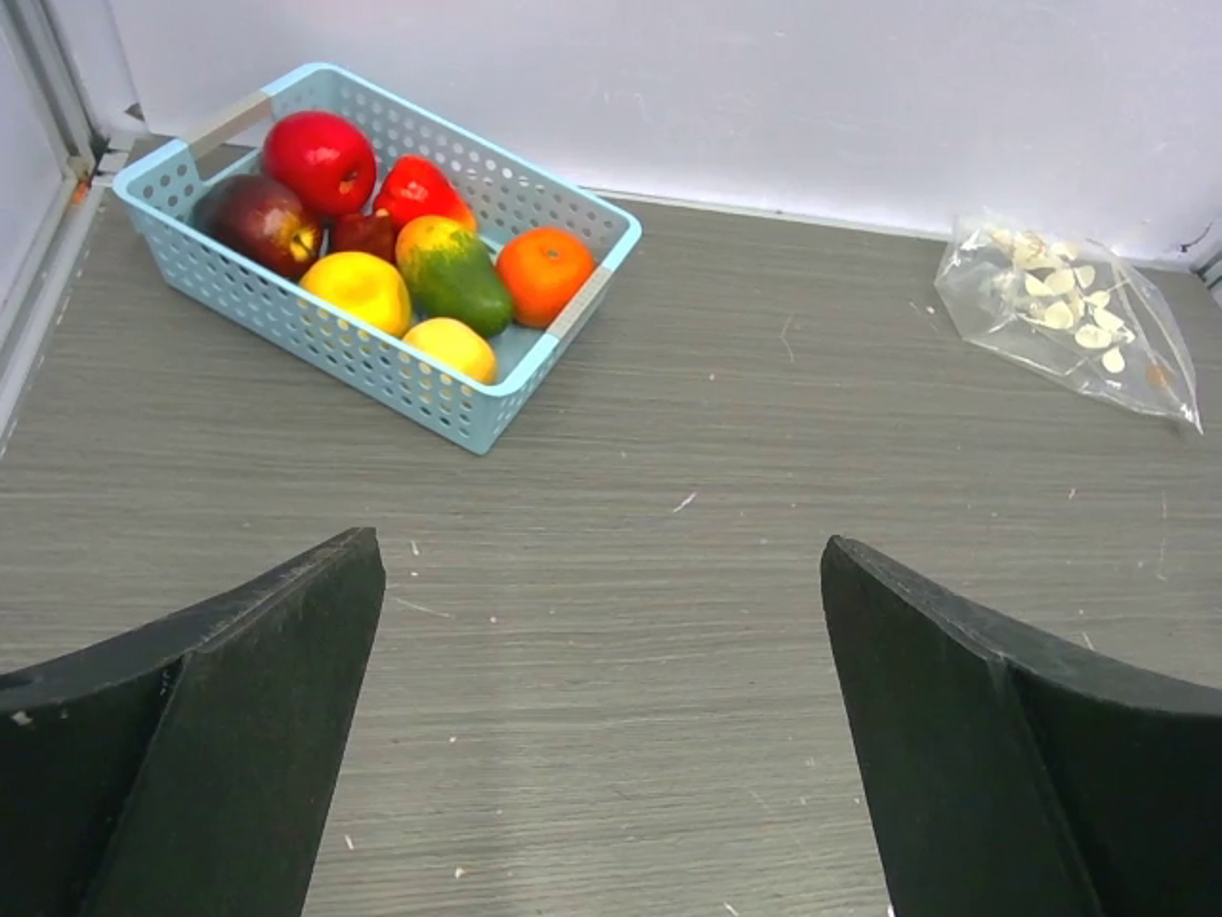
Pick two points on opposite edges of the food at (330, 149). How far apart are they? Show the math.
True size ≈ 6.6 cm
Edges: (297, 192), (350, 125)
Size in the image = √((350 - 297)² + (192 - 125)²) = 85 px
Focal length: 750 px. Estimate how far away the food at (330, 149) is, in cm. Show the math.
Distance = focal length × true size / size in the image = 750 × 6.6 / 85 = 58.2 cm
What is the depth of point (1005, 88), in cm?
67.8
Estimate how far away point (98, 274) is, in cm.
52.7
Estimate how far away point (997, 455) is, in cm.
62.2
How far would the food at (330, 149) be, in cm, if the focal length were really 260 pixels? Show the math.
Distance = focal length × true size / size in the image = 260 × 6.6 / 85 = 20.2 cm
